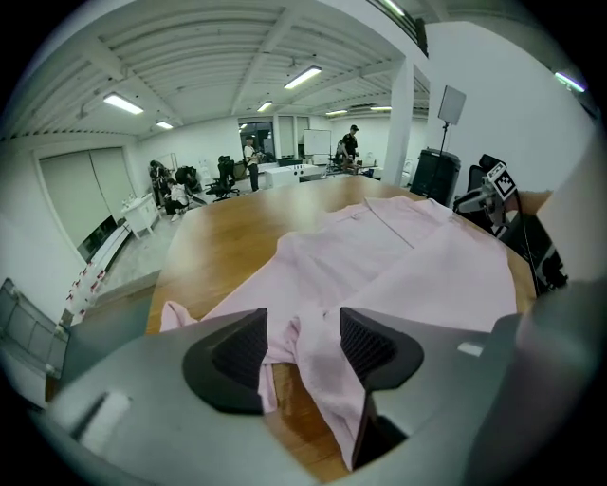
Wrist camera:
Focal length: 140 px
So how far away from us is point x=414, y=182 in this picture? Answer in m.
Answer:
About 1.706 m from the camera.
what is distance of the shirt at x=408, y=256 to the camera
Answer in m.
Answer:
Somewhere near 0.255 m.
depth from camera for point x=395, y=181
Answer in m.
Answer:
1.872 m from the camera.
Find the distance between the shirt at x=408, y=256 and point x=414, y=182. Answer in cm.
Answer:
Around 223.5 cm, point to point.
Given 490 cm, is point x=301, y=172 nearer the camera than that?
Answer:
yes
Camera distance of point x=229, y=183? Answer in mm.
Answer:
3438 mm.
